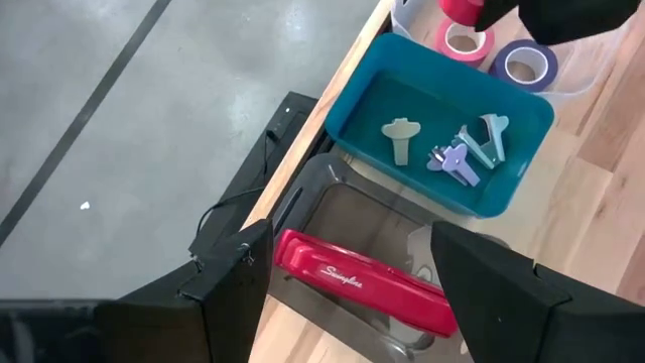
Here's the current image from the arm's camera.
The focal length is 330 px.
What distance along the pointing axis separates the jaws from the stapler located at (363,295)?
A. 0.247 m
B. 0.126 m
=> B.
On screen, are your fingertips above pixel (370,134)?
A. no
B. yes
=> A.
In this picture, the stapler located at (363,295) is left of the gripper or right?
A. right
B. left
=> A.
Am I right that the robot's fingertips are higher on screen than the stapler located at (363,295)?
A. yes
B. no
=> A.
